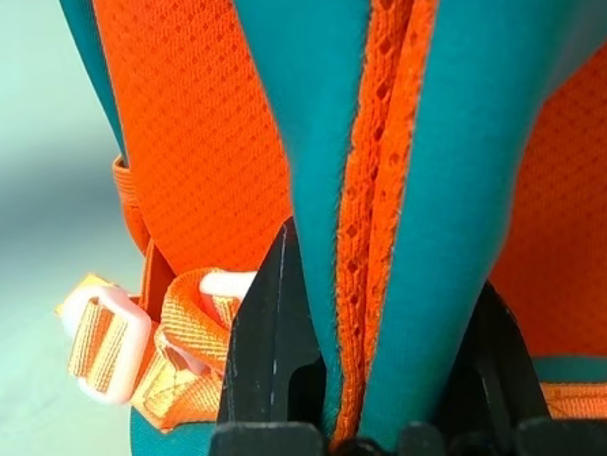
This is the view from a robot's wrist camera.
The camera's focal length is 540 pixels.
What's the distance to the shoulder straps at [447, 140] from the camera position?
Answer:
5.8cm
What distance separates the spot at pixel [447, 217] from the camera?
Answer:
6.2cm
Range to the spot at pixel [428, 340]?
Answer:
7.0cm
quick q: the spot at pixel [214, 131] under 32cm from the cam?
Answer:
yes
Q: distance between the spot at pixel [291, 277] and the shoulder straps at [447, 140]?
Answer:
4.0cm
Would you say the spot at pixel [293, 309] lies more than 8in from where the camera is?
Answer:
no
